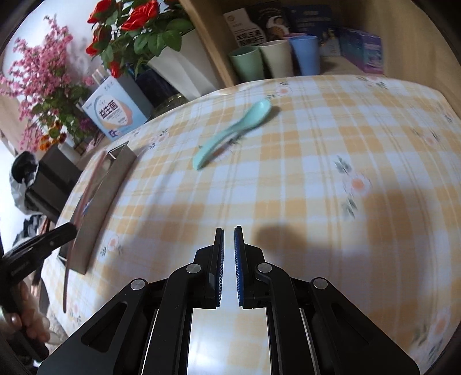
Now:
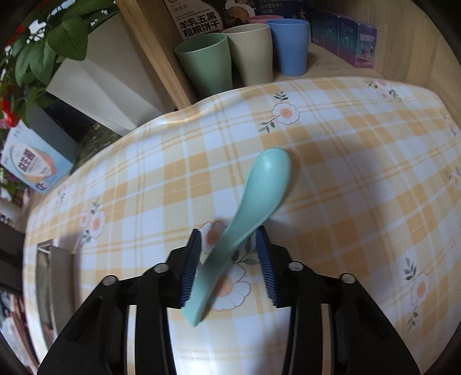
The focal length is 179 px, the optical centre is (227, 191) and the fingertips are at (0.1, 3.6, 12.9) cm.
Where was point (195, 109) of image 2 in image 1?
[236, 88]
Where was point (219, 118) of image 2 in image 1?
[245, 92]
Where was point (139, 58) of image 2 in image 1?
[207, 55]
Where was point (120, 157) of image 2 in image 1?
[186, 110]
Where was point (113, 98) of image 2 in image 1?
[190, 75]
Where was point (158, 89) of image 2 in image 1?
[216, 75]
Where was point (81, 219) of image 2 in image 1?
[151, 139]
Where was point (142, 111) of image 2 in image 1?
[205, 87]
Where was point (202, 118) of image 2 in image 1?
[237, 93]
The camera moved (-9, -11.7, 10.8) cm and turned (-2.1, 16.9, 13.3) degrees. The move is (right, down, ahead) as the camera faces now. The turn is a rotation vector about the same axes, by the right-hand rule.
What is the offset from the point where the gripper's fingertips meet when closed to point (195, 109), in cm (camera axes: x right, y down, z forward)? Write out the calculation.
Match in image 1: (236, 88)
Lens distortion: noticeable, but triangulation still works here
With the camera's turn undone = (236, 88) rotated by (2.1, -16.9, -13.3) degrees = (155, 81)
Disparity in x = 155 − 195 = -40 px
Pixels from centre = 155 − 227 = -72 px
Depth = (focal length × move right − pixels from centre × move ahead) ÷ disparity = (179 × (-9) − (-72) × 10.8) ÷ (-40) = (-1611 − (-777.6)) ÷ (-40) = -833.4 ÷ (-40) = 20.8 cm
Right of the camera ≈ -4.1 cm
Down from the camera ≈ -10.5 cm
Offset = (right, down, depth) − fingertips = (-4.1, -10.5, 20.8) − (0.1, 3.6, 12.9) = (-4.2, -14.1, 7.9) cm
Between the fingers? no
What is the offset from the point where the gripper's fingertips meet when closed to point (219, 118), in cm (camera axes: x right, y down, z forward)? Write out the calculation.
Match in image 1: (245, 92)
Lens distortion: noticeable, but triangulation still works here
With the camera's turn undone = (245, 92) rotated by (2.1, -16.9, -13.3) degrees = (166, 84)
Disparity in x = 166 − 219 = -53 px
Pixels from centre = 166 − 227 = -61 px
Depth = (focal length × move right − pixels from centre × move ahead) ÷ disparity = (179 × (-9) − (-61) × 10.8) ÷ (-53) = (-1611 − (-658.8)) ÷ (-53) = -952.2 ÷ (-53) = 18.0 cm
Right of the camera ≈ -0.9 cm
Down from the camera ≈ -7.8 cm
Offset = (right, down, depth) − fingertips = (-0.9, -7.8, 18.0) − (0.1, 3.6, 12.9) = (-1.0, -11.4, 5.1) cm
Between the fingers? no
